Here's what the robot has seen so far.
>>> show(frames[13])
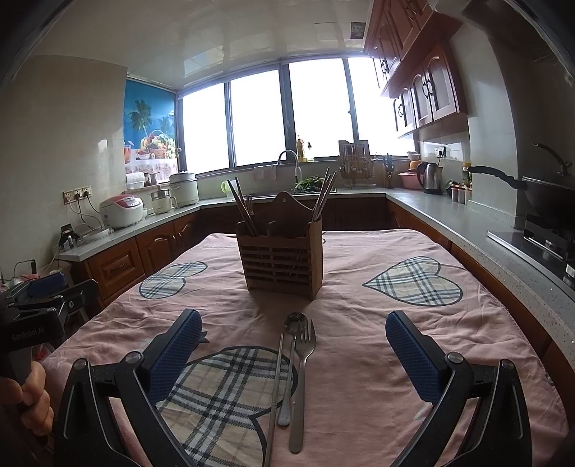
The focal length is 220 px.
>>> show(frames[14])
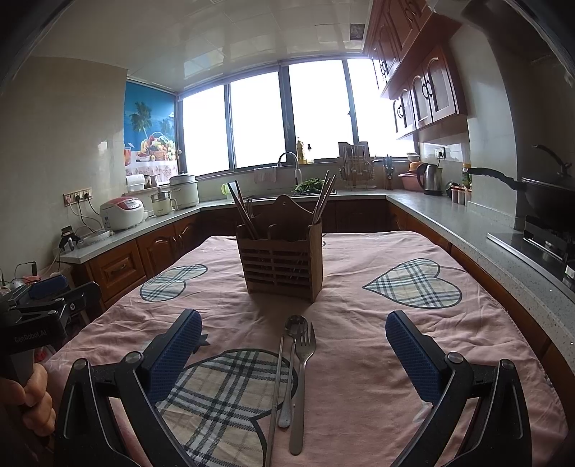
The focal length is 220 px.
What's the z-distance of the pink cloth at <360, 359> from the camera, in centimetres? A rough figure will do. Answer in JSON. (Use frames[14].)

{"answer_cm": 24}

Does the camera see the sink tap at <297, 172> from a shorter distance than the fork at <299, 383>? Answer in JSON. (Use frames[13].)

{"answer": false}

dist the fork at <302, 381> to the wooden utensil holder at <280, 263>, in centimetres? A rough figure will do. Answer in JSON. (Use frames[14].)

{"answer_cm": 21}

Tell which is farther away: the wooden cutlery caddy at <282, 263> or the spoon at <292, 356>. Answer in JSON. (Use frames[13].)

{"answer": "wooden cutlery caddy"}

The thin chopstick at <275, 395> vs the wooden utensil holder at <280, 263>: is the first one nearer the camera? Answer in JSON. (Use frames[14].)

{"answer": true}

